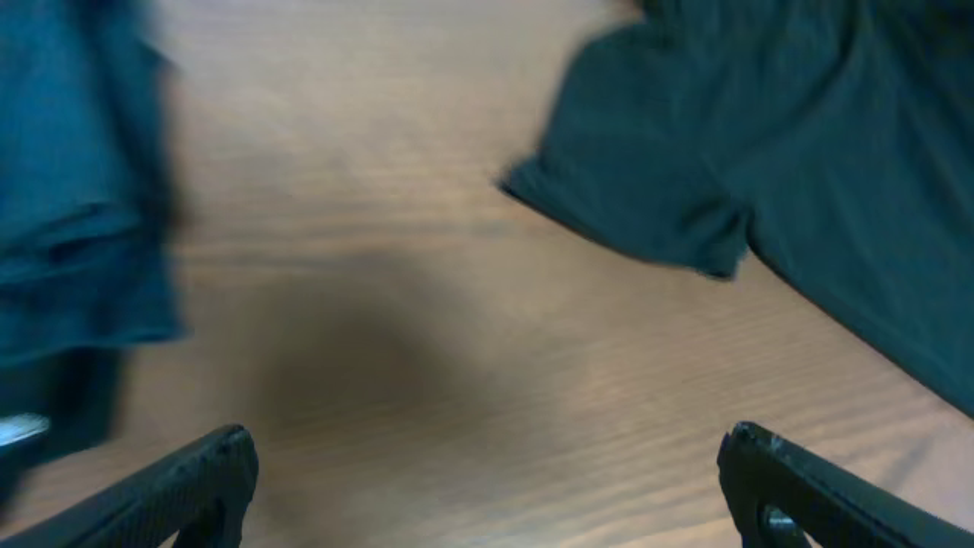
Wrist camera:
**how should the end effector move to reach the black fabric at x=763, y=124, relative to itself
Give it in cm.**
right 20.5 cm, up 1.1 cm, forward 31.2 cm

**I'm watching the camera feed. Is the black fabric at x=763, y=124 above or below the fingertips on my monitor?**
above

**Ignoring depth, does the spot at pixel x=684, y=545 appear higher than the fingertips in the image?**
no

